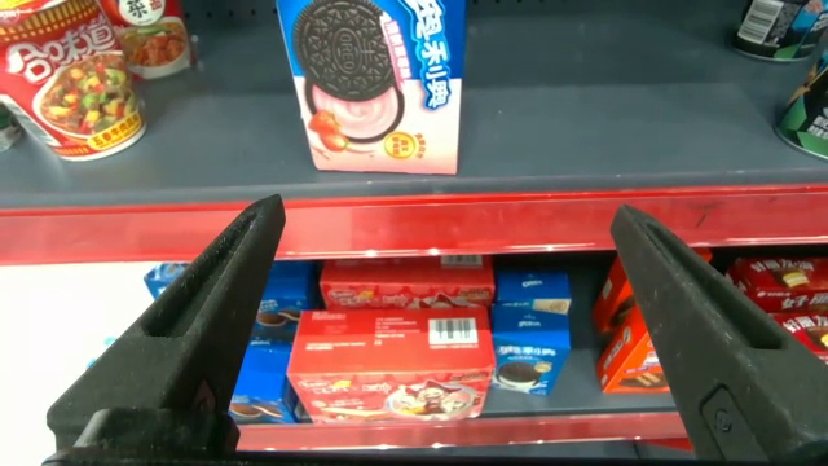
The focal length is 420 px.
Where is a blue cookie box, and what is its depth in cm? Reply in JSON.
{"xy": [369, 78], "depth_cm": 21.7}
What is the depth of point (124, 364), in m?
0.072
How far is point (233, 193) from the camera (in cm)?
25.9
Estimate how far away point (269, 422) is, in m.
0.564
